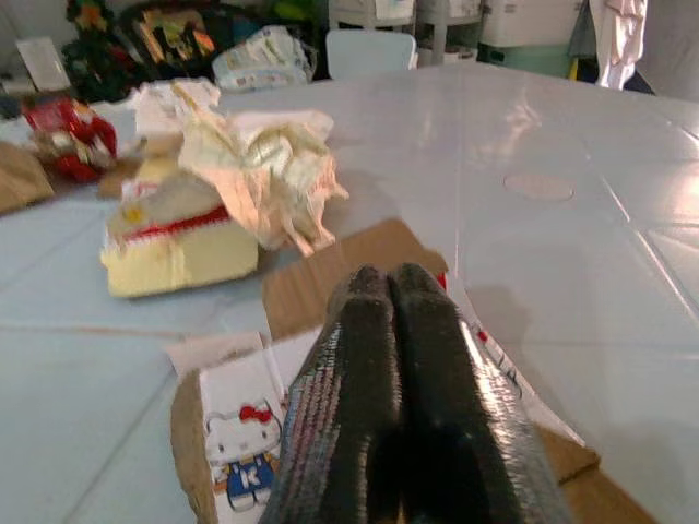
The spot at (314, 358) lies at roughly 6.7 cm from the camera.
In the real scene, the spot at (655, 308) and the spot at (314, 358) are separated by 21.6 cm, point to point.
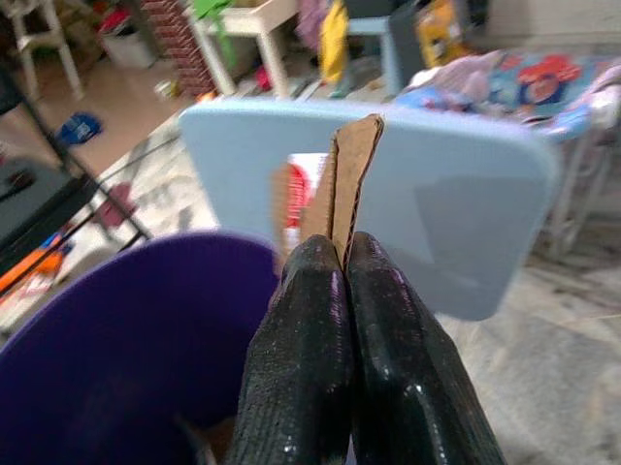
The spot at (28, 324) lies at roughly 30.5 cm from the camera.
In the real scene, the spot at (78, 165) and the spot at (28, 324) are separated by 72.1 cm, point to point.
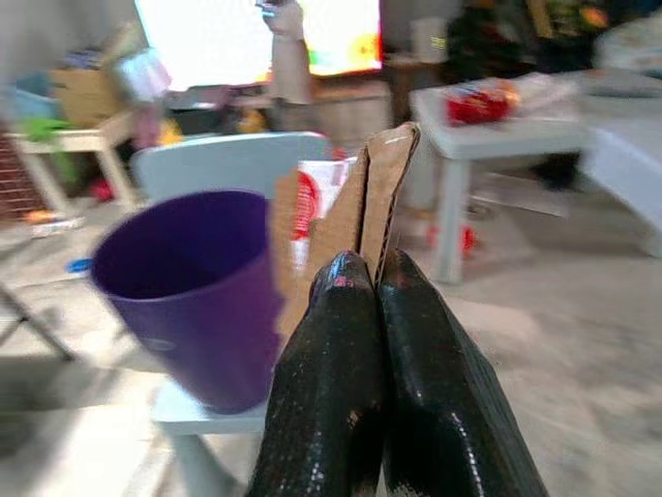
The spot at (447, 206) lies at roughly 112.4 cm from the camera.
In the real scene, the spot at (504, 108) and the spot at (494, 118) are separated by 3.4 cm, point to point.
